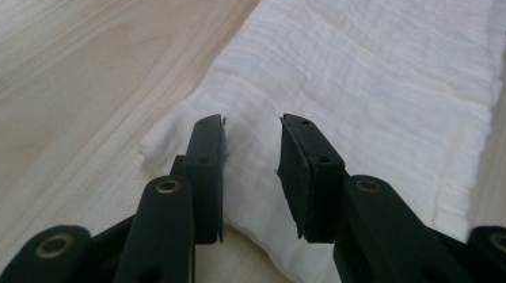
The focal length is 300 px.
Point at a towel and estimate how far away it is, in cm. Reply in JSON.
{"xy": [364, 49], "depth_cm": 17.6}
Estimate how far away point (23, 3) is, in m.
0.151
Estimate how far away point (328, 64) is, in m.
0.164
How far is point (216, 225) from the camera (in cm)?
7.4
